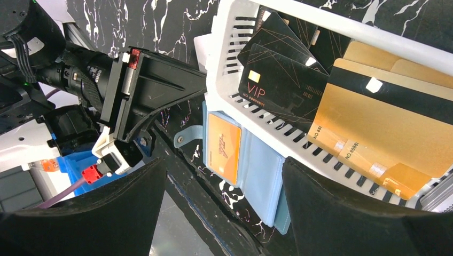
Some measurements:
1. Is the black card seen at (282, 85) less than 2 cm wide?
no
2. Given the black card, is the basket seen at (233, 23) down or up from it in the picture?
up
